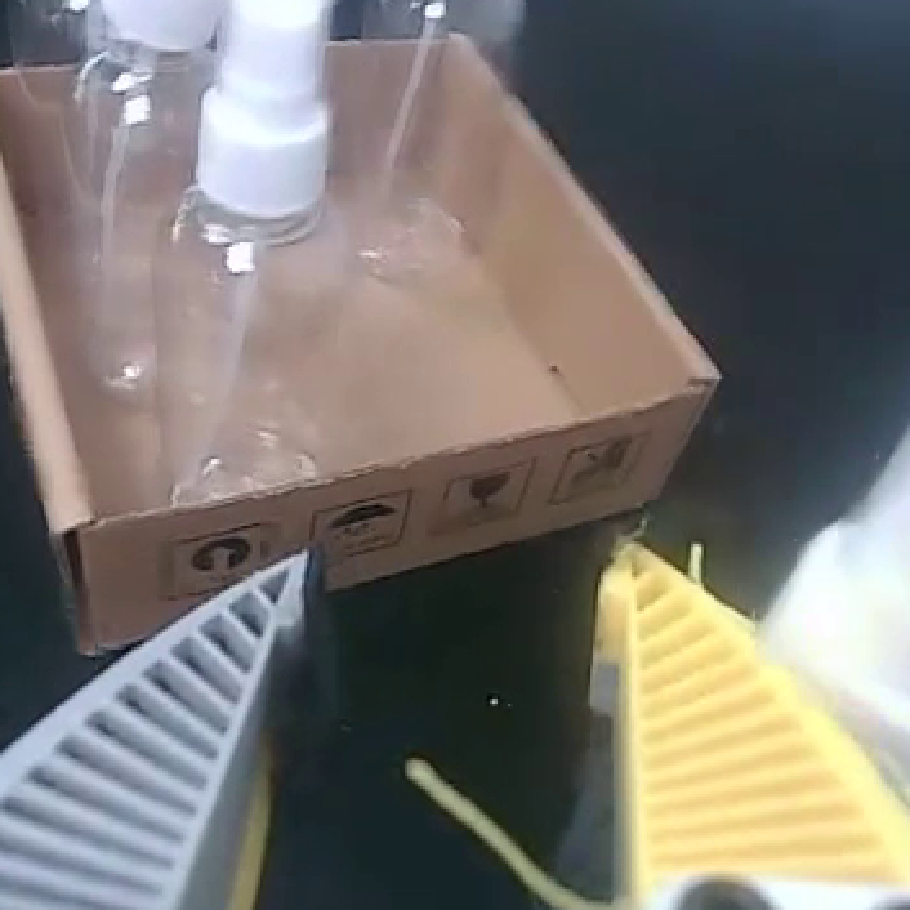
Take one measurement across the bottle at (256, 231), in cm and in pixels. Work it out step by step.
Physical size ≈ 3.6 cm
Endpoints: (167, 234), (343, 230)
Size in the image = √((343 − 167)² + (234 − 230)²) = 176 px
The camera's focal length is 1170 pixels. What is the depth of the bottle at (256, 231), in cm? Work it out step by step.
Depth = focal length × physical size / size in the image = 1170 × 3.6 / 176 = 23.9 cm
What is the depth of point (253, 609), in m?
0.118
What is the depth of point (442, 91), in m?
0.344
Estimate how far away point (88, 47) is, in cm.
28.8
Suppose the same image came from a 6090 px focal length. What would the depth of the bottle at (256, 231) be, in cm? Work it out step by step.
Depth = focal length × physical size / size in the image = 6090 × 3.6 / 176 = 124.6 cm
